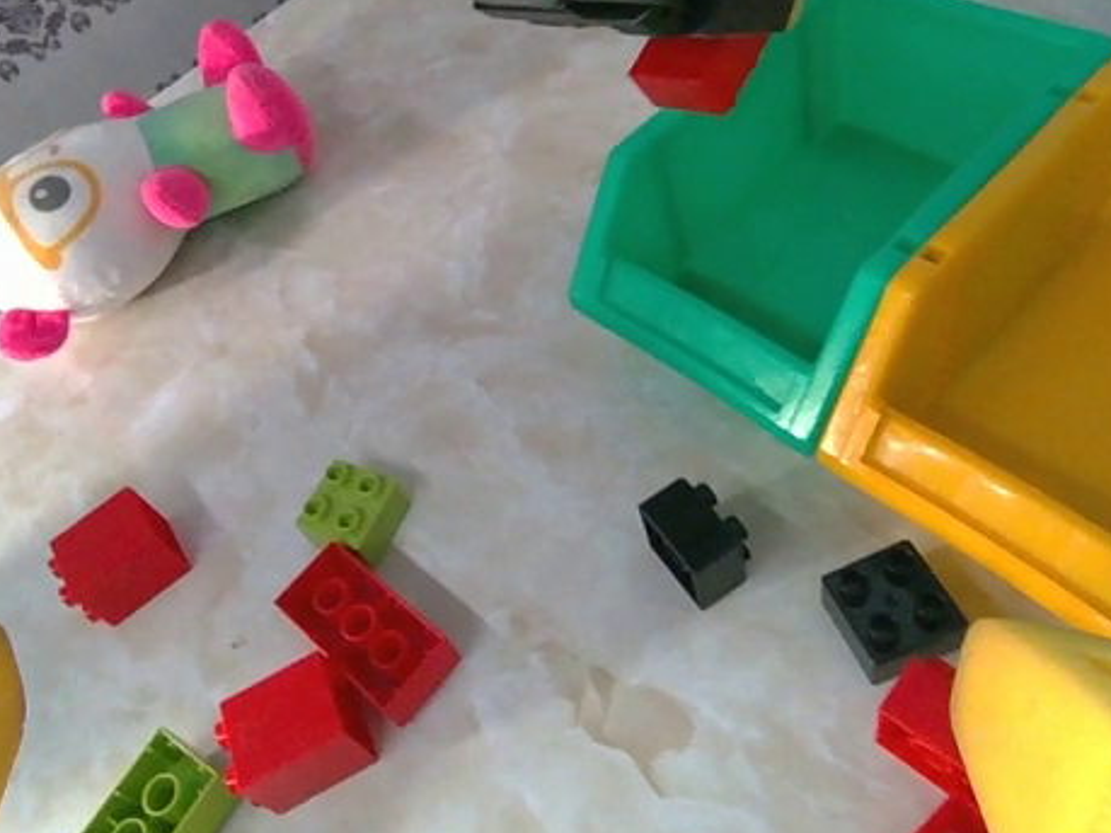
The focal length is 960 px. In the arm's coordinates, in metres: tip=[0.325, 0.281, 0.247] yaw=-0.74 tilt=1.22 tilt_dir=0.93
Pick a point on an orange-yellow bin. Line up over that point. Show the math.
Orange-yellow bin: pixel (1051, 398)
Spot straight below the gripper: below the picture
Error right in the picture ~ 0.146 m
Error up in the picture ~ 0.167 m
Picture right, in the arm's axes = (cos(yaw), sin(yaw)) = (cos(-0.74), sin(-0.74)) = (0.738, -0.674)
Picture up, in the arm's axes = (-sin(yaw), cos(yaw)) = (0.674, 0.738)
Move = error right * picture right + error up * picture up = 0.146 * (0.738, -0.674) + 0.167 * (0.674, 0.738) = (0.220, 0.025) m
Goal = tip + move = (0.325, 0.281) + (0.220, 0.025) = (0.545, 0.306) m
Distance to move = sqrt(0.220**2 + 0.025**2) = 0.221 m
Lined up already (within 0.02 m)? 0.221 >= 0.02, so no
